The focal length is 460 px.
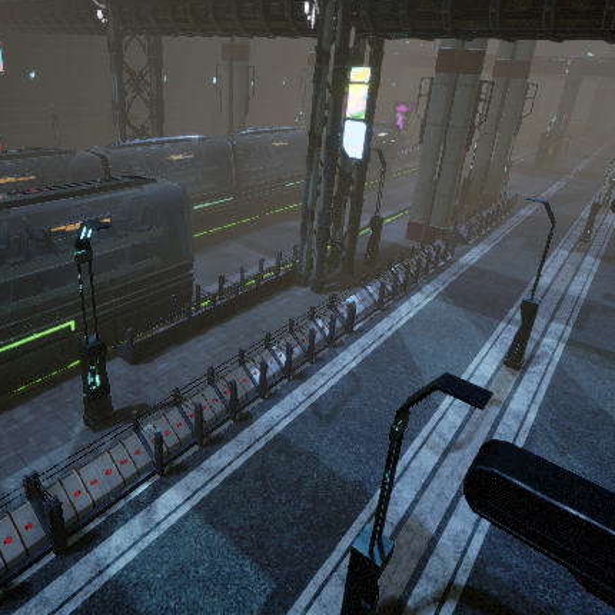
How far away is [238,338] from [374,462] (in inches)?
252

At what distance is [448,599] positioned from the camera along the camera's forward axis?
30.9 ft

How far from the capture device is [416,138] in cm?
6921

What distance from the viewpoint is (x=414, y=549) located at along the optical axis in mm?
10167

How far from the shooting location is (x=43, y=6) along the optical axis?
2347 cm

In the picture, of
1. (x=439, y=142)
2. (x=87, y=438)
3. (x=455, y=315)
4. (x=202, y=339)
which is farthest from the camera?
(x=439, y=142)

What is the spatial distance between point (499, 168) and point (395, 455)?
3114 cm

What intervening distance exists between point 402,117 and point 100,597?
53.7 meters

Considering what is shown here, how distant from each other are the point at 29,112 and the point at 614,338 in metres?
37.7

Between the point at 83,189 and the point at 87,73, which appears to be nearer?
the point at 83,189

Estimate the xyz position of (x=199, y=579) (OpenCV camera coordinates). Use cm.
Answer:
(-206, 497, 908)

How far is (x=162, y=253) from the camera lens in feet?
56.9

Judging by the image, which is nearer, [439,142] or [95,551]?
[95,551]

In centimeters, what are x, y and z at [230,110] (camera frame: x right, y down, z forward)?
(-556, -1422, 3108)

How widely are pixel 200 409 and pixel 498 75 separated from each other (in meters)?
30.5

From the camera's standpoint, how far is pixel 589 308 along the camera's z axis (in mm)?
21049

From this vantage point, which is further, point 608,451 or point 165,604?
point 608,451

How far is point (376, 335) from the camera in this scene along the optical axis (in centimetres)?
1729

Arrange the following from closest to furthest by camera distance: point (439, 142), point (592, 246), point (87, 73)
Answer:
point (439, 142) → point (592, 246) → point (87, 73)

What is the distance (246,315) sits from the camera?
57.7 feet

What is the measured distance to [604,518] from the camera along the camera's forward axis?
5.09 metres

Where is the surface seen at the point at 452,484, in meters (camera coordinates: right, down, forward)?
(3.34, 4.05, 11.74)

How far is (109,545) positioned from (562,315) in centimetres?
1858
